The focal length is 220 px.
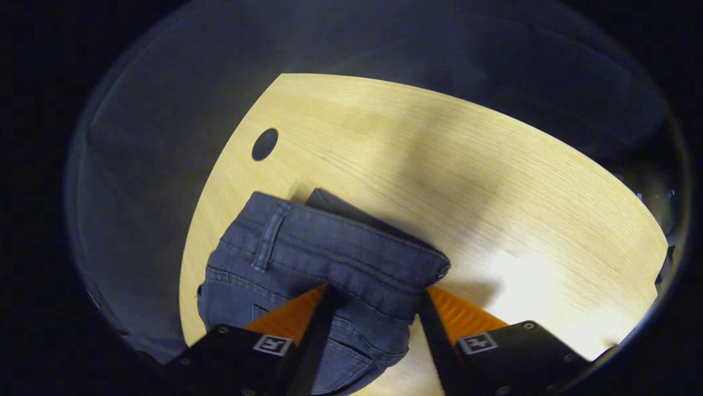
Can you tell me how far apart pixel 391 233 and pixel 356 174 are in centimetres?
7.1

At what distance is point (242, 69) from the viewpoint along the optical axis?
0.922 feet

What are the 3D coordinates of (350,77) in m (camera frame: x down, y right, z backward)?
(-0.194, -0.006, -0.254)

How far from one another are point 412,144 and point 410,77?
0.393 meters

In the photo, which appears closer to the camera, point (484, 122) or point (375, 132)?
point (484, 122)

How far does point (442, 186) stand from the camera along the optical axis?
0.155 m

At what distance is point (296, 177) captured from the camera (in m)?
0.231

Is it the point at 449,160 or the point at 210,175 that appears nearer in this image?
the point at 449,160

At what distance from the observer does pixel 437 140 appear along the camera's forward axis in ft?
0.552

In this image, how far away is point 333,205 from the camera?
0.628 ft

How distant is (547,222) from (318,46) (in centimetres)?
49.9

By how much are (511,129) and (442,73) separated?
419 millimetres

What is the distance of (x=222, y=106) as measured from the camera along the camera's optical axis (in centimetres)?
30.2

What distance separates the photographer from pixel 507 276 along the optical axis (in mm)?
111

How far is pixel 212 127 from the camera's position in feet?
1.017

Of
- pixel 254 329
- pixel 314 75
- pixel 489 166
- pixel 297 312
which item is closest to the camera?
pixel 254 329

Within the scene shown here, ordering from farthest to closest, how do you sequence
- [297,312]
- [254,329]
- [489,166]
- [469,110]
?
[469,110] > [489,166] > [297,312] > [254,329]

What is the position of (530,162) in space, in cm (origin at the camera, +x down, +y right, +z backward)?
(-3.5, 14.6, -12.4)

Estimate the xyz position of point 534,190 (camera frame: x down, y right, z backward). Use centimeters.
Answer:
(-0.8, 14.2, -11.8)

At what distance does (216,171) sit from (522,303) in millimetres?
490

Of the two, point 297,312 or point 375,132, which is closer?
point 297,312

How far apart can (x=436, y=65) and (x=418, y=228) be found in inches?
19.71

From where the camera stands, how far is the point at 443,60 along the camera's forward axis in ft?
1.261
